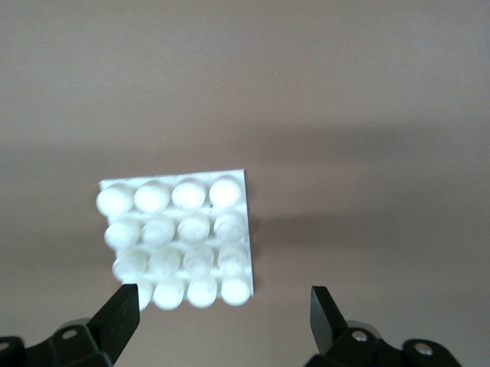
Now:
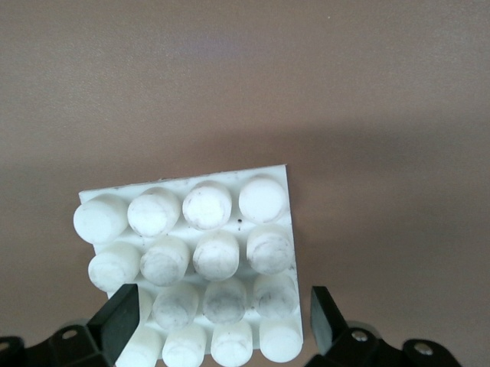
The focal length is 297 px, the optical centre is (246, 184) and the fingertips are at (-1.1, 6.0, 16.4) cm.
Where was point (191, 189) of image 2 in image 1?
[178, 183]
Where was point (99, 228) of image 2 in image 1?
[114, 207]
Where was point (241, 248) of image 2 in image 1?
[211, 223]
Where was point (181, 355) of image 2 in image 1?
[166, 297]
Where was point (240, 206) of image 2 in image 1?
[210, 196]
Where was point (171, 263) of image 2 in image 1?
[162, 232]
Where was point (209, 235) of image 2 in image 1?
[189, 215]
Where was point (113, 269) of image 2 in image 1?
[122, 235]
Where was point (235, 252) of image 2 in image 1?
[206, 227]
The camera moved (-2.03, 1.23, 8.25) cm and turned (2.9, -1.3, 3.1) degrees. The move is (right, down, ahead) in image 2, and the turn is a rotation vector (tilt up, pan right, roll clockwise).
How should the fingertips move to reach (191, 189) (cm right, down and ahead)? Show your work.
Same point in image 1: (178, 183)
Lens distortion: small
Corrected for the turn = (178, 183) rotated by (-2.9, 1.3, -3.1) degrees = (185, 201)
Disparity in y = 201 − 189 = 12 px
Pixels from centre = 201 − 184 = 17 px
Depth = (focal length × move down − pixels from centre × move ahead) / disparity = (297 × 1.23 − 17 × 8.25) / 12 = (365.31 − 140.25) / 12 = 225.06 / 12 = 18.8 cm
Right of the camera = (x − centre x) × depth / focal length = (191 − 246) × 18.8 / 297 = -3.5 cm
Down from the camera = (y − centre y) × depth / focal length = (189 − 184) × 18.8 / 297 = 0.3 cm
From the fingertips = (right, down, depth) − fingertips = (-3.5, 0.3, 18.8) − (-1.1, 6.0, 16.4) = (-2.4, -5.7, 2.4) cm
Between the fingers? no
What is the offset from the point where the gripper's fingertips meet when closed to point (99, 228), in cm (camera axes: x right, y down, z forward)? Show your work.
Same point in image 1: (114, 207)
Lens distortion: small
Corrected for the turn = (114, 207) rotated by (-2.9, 1.3, -3.1) degrees = (123, 229)
Disparity in x = 123 − 99 = 24 px
Pixels from centre = 123 − 246 = -123 px
Depth = (focal length × move right − pixels from centre × move ahead) / disparity = (297 × (-2.03) − (-123) × 8.25) / 24 = (-602.91 − (-1014.75)) / 24 = 411.84 / 24 = 17.2 cm
Right of the camera = (x − centre x) × depth / focal length = (99 − 246) × 17.2 / 297 = -8.5 cm
Down from the camera = (y − centre y) × depth / focal length = (228 − 184) × 17.2 / 297 = 2.5 cm
From the fingertips = (right, down, depth) − fingertips = (-8.5, 2.5, 17.2) − (-1.1, 6.0, 16.4) = (-7.4, -3.5, 0.8) cm
Between the fingers? no
